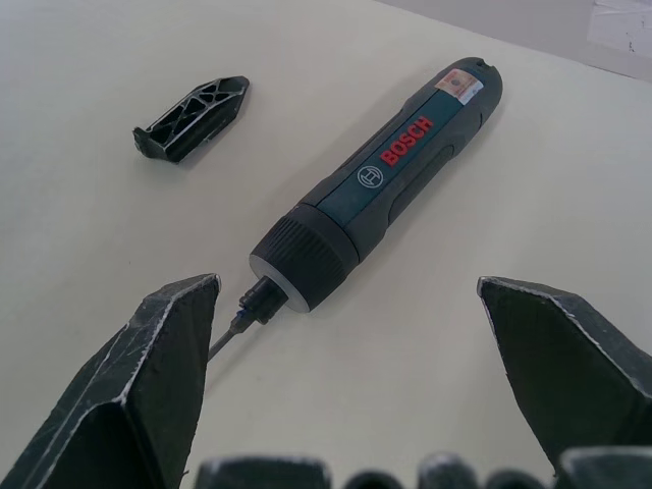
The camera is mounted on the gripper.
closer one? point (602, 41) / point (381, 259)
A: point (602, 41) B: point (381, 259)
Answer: B: point (381, 259)
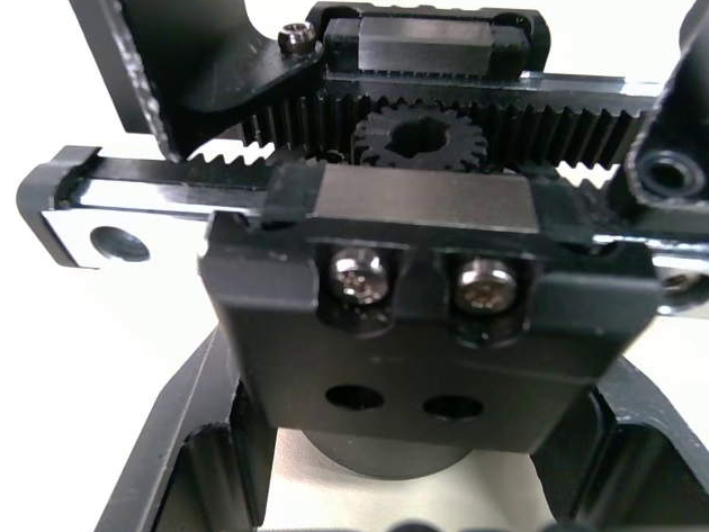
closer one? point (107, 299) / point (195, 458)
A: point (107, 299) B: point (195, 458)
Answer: B: point (195, 458)
